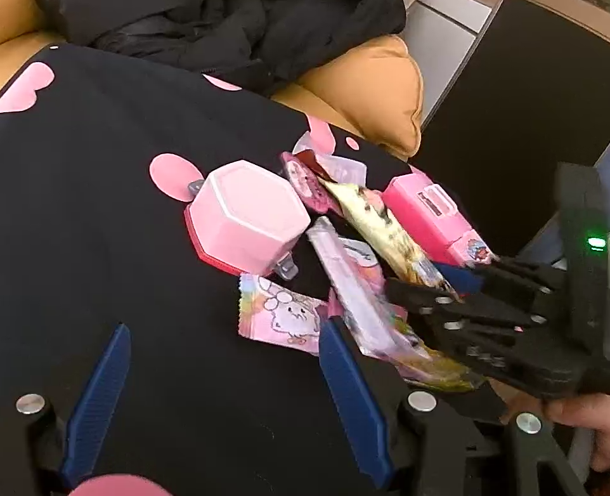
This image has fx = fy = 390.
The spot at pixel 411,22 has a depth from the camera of 245 centimetres.
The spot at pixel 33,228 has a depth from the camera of 16 centimetres.
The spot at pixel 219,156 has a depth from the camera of 28 centimetres.
